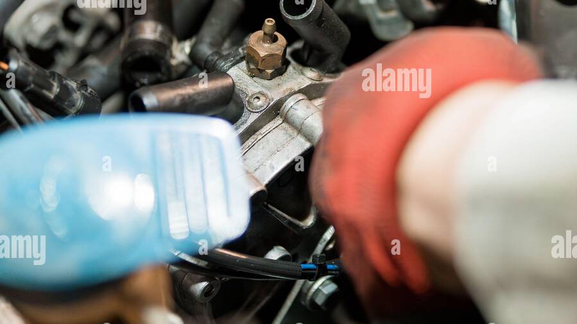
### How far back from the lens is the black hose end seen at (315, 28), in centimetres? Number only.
46.3

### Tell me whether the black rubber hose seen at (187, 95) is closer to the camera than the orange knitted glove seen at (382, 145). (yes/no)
No.

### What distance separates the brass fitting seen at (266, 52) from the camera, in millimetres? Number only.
469

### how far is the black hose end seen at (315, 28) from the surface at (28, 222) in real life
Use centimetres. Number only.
14.2

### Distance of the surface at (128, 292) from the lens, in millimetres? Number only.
429

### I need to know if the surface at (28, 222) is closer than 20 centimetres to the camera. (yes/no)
No.

